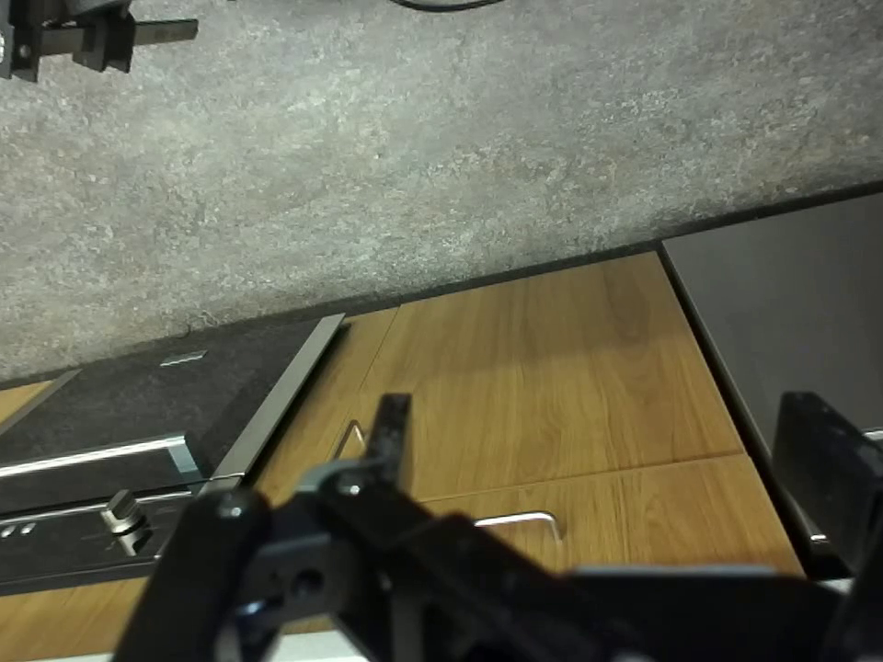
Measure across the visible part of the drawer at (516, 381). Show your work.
Actual span ≈ 43.1 cm
Opposite edges: (358, 408), (699, 351)
Span in the image = sqrt((699 - 358)^2 + (408 - 351)^2) = 346 px
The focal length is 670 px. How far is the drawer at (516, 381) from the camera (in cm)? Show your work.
Distance = focal length * actual span / span in the image = 670 * 43.1 / 346 = 83.5 cm
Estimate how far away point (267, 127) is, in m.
1.241
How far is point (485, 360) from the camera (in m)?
0.913
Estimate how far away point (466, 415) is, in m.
0.797
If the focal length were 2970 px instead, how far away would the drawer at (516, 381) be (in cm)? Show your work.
Distance = focal length * actual span / span in the image = 2970 * 43.1 / 346 = 370.0 cm
